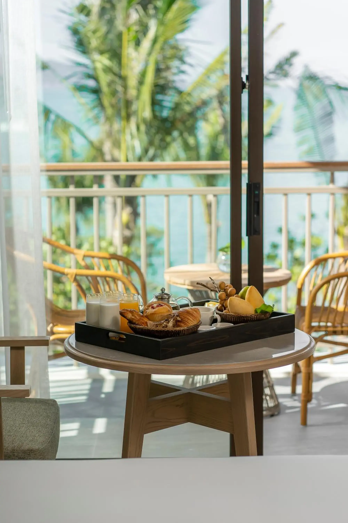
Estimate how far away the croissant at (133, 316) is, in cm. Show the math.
Edges: (119, 311), (148, 324)
True size ≈ 8.2 cm
Size in the image = sqrt((148 - 119)^2 + (324 - 311)^2) = 32 px
Focal length ≈ 1120 px
Distance = focal length * true size / size in the image = 1120 * 8.2 / 32 = 287.0 cm
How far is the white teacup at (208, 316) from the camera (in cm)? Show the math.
Edges: (193, 307), (220, 322)
True size ≈ 8.4 cm
Size in the image = sqrt((220 - 193)^2 + (322 - 307)^2) = 31 px
Distance = focal length * true size / size in the image = 1120 * 8.4 / 31 = 303.5 cm
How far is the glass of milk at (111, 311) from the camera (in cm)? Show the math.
Edges: (110, 291), (109, 329)
True size ≈ 9.9 cm
Size in the image = sqrt((110 - 109)^2 + (329 - 291)^2) = 38 px
Distance = focal length * true size / size in the image = 1120 * 9.9 / 38 = 291.8 cm
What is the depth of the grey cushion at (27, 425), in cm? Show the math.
Edges: (30, 397), (30, 459)
True size ≈ 16.7 cm
Size in the image = 459 - 397 = 62 px
Distance = focal length * true size / size in the image = 1120 * 16.7 / 62 = 301.7 cm
